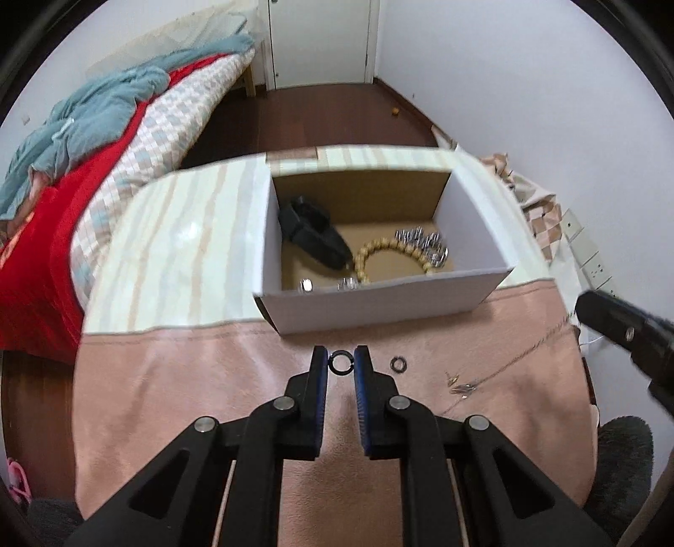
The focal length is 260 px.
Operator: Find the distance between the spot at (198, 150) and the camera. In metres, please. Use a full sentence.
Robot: The spot at (198, 150) is at a depth of 1.13 metres.
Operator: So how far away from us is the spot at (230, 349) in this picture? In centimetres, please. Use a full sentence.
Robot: From where the picture was taken, the spot at (230, 349) is about 19 centimetres away.
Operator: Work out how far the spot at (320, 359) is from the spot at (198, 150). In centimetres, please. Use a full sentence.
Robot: The Euclidean distance from the spot at (320, 359) to the spot at (198, 150) measures 149 centimetres.
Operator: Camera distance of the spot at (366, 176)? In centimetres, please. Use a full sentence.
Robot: Relative to the camera, the spot at (366, 176) sits at a depth of 21 centimetres.
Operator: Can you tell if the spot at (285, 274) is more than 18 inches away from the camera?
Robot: No.
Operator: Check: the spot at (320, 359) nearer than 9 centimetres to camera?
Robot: No.
